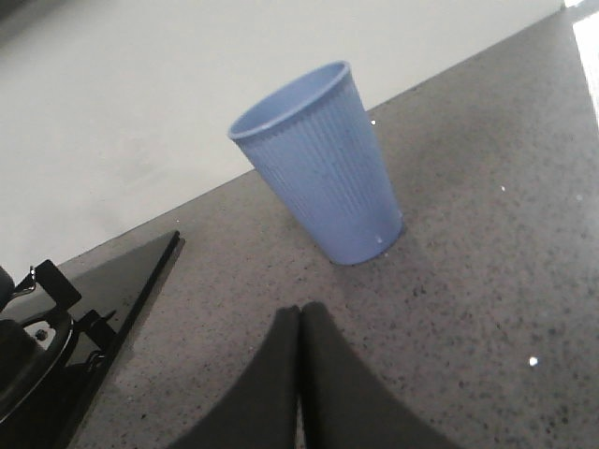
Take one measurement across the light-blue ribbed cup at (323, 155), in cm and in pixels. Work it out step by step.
Physical size ≈ 12.6 cm
Endpoints: (281, 88), (384, 250)
Size in pixels = √((384 - 281)² + (250 - 88)²) = 192 px
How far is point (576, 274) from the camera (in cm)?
20.3
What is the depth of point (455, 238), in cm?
26.4
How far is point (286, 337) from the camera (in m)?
0.094
